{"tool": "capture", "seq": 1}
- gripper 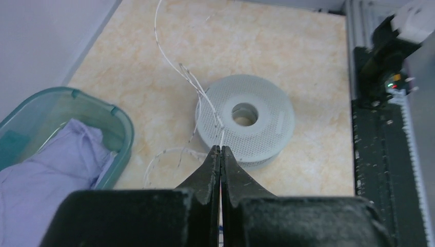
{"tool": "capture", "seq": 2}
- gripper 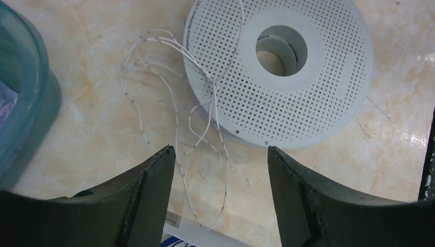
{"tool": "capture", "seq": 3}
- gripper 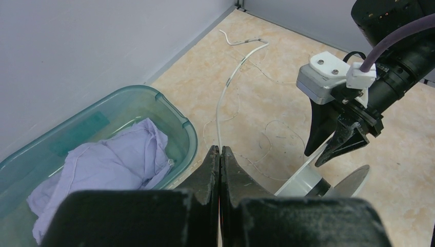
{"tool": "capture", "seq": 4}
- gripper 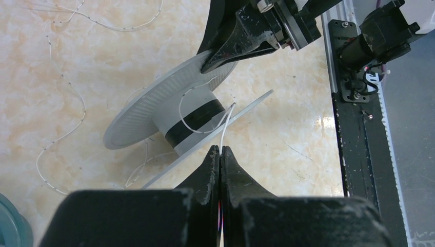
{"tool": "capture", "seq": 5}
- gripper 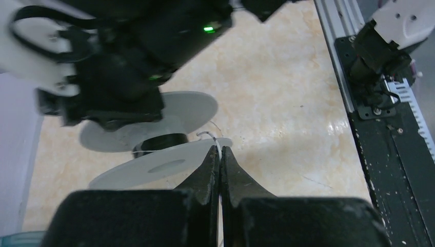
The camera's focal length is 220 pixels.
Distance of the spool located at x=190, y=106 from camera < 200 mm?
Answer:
No
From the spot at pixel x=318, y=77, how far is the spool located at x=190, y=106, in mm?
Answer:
327 mm
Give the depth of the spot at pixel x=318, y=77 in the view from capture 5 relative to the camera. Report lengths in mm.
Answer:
489 mm
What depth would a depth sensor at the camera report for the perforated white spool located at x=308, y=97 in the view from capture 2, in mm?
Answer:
221 mm
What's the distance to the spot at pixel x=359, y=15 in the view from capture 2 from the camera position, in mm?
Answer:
235 mm
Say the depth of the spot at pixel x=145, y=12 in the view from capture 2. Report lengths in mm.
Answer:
281 mm
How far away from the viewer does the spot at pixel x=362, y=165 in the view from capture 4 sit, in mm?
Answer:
443 mm
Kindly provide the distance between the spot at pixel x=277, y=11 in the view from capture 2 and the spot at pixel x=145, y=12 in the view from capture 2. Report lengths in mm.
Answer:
166 mm
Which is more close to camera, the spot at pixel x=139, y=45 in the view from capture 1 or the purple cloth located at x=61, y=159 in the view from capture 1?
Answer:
The purple cloth located at x=61, y=159 in the view from capture 1
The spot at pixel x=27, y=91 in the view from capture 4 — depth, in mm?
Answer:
335 mm
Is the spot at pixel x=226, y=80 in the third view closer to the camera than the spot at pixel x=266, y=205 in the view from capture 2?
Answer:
No
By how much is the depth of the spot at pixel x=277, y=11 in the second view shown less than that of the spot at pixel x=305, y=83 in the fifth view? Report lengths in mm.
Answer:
261 mm
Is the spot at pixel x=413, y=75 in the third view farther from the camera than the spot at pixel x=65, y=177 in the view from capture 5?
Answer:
No
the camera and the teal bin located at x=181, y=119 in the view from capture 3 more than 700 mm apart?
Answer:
No
